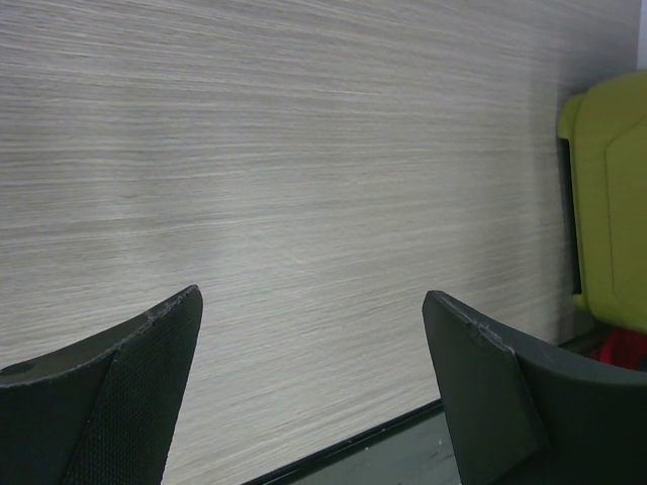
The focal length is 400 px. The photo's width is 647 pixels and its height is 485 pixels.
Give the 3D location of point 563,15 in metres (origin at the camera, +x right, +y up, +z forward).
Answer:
(0.314, 0.301, 0.515)

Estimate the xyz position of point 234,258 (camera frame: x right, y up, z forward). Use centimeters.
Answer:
(-7.1, -1.1, 31.3)

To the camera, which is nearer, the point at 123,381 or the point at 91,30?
the point at 123,381

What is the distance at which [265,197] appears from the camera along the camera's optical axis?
322mm

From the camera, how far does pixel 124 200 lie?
269 mm

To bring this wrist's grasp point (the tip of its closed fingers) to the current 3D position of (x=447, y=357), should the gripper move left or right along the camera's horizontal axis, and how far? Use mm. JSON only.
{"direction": "right", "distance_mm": 41}

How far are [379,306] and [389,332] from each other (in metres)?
0.03

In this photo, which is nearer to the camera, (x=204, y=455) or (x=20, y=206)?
(x=20, y=206)

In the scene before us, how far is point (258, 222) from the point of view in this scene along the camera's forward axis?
1.053ft

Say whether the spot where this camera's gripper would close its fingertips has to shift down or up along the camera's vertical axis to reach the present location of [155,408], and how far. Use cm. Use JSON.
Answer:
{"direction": "down", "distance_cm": 2.5}

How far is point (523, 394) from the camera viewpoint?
0.257ft

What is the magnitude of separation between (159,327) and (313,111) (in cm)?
27.0

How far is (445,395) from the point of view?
4.93 inches

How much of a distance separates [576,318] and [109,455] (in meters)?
0.69

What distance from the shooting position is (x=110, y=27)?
0.834ft

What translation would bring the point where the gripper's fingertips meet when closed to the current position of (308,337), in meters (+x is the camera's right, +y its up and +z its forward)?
(-0.011, -0.066, 0.208)

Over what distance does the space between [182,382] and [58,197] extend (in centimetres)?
18.9

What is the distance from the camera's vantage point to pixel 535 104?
501 mm

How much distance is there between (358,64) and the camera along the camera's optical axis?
357 millimetres

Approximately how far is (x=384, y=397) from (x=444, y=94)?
324 mm

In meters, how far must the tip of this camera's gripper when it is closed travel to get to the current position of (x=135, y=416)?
0.07

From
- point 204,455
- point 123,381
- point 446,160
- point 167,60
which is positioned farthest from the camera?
point 446,160

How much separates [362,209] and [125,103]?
211 millimetres

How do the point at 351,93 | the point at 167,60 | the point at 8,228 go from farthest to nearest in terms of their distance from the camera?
the point at 351,93 > the point at 167,60 > the point at 8,228

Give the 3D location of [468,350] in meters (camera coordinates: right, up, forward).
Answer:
(0.038, -0.028, 0.105)

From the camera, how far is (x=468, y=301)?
1.542 ft

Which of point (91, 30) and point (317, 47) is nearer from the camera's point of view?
point (91, 30)
